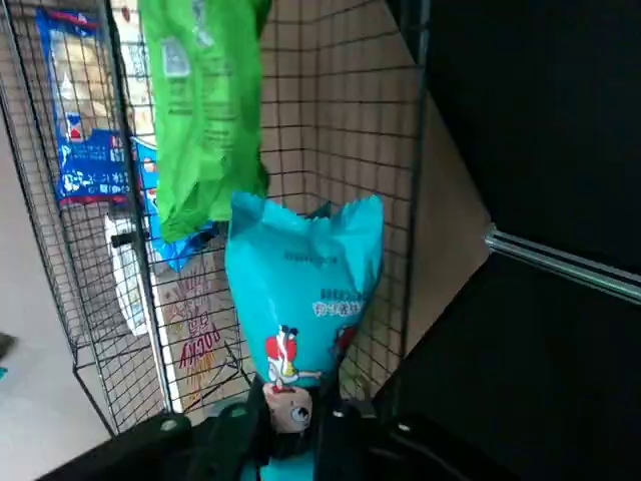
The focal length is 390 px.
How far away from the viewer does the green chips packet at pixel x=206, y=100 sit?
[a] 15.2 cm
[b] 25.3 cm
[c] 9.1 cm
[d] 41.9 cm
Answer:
[a]
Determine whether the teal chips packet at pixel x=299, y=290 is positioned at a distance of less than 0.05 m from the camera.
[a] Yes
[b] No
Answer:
[b]
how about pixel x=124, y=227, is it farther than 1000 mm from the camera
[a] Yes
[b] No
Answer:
[b]
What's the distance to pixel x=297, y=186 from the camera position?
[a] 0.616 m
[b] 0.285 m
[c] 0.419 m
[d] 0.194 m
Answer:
[a]
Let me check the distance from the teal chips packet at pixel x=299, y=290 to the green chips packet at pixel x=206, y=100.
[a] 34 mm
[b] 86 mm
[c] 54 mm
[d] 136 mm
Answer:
[b]
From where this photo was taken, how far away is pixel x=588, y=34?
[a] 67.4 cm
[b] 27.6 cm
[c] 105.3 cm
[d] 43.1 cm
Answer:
[d]
